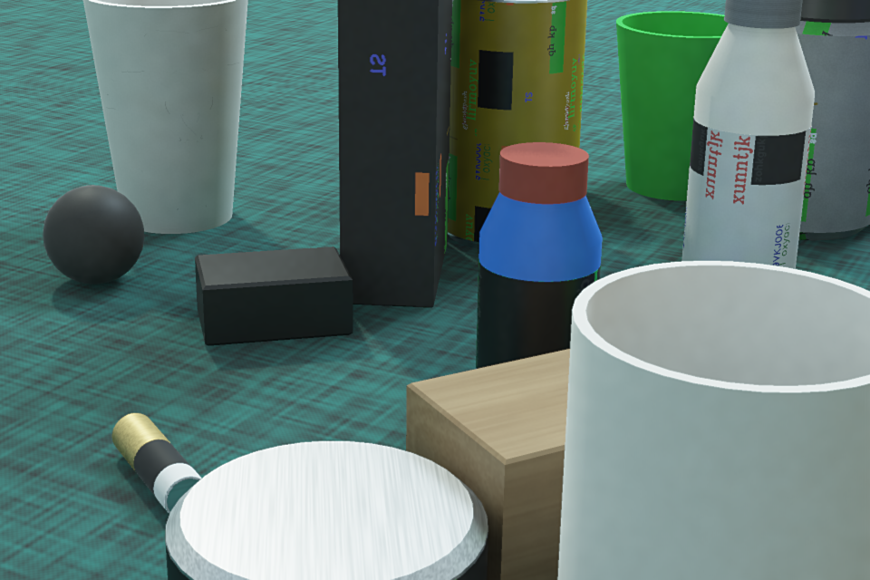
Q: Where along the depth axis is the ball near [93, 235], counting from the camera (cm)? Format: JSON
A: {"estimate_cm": 60.2}
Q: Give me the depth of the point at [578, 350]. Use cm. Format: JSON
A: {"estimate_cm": 32.0}
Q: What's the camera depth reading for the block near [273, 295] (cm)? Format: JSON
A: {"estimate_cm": 56.3}
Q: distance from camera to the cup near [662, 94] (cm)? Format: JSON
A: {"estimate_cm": 72.9}
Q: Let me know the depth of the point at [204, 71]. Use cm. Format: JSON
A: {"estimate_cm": 66.1}
